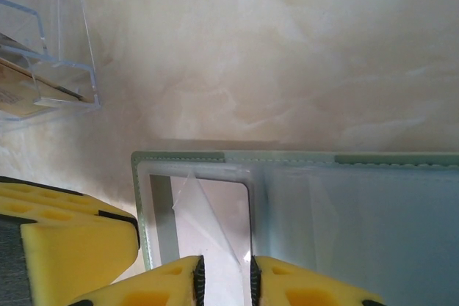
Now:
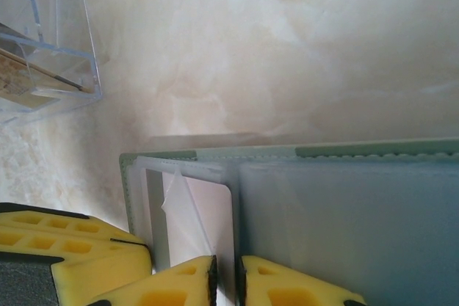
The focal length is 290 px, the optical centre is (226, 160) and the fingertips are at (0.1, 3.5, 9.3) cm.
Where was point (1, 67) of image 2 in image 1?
out of view
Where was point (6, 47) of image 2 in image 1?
[9, 57]
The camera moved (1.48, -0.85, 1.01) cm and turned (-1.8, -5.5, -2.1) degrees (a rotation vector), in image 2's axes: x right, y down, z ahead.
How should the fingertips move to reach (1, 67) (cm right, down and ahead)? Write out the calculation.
Match in image 1: out of view, so can't triangulate
Depth by eye ≈ 13.9 cm
Right of the camera ≈ -11.0 cm
Down from the camera ≈ -4.5 cm
Offset = (right, down, depth) − fingertips = (-11.0, -4.5, 13.9) − (0.1, 3.5, 9.3) = (-11.1, -8.0, 4.6) cm
Between the fingers? no
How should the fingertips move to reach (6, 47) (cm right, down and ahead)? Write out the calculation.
Match in image 1: (9, 57)
Lens distortion: small
With the camera's turn undone = (9, 57) rotated by (1.8, 5.5, 2.1) degrees = (51, 46)
Parallax in x = 51 − 6 = 45 px
Pixels from centre = 51 − 226 = -175 px
Depth = (focal length × move right − pixels from centre × move ahead) ÷ parallax = (290 × 1.48 − (-175) × 1.01) ÷ 45 = (429.2 − (-176.75)) ÷ 45 = 605.95 ÷ 45 = 13.5 cm
Right of the camera ≈ -10.4 cm
Down from the camera ≈ -5.4 cm
Offset = (right, down, depth) − fingertips = (-10.4, -5.4, 13.5) − (0.1, 3.5, 9.3) = (-10.5, -8.9, 4.2) cm
Between the fingers? no
